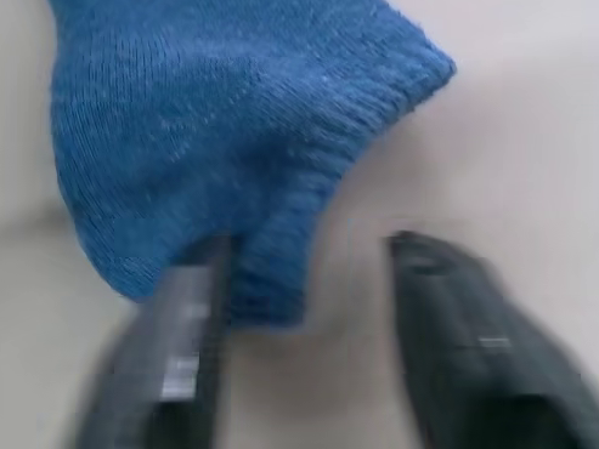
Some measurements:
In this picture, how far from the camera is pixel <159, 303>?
0.068 m
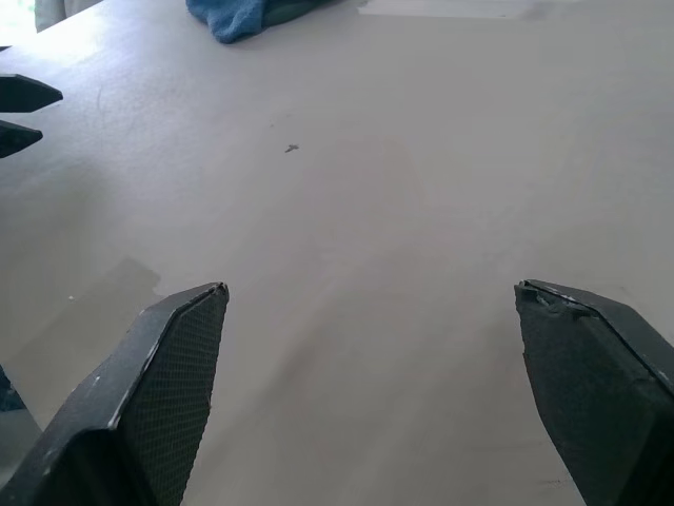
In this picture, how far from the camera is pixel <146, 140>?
0.297 m
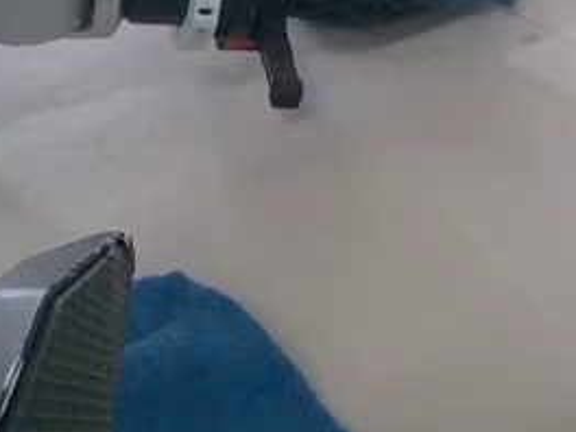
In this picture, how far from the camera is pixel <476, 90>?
0.343 m
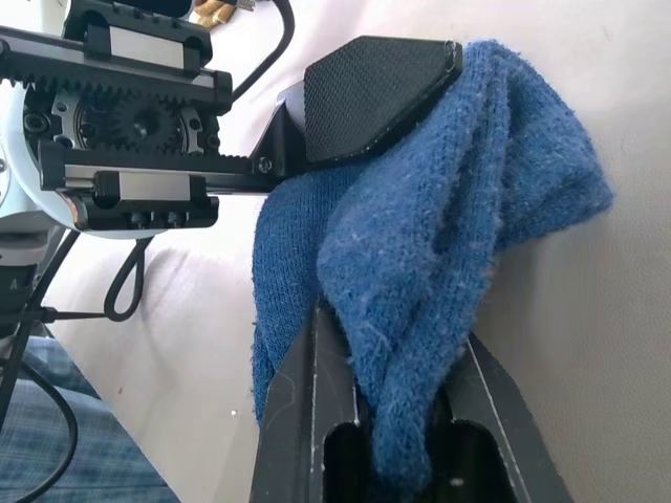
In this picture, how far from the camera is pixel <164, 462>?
0.170 m
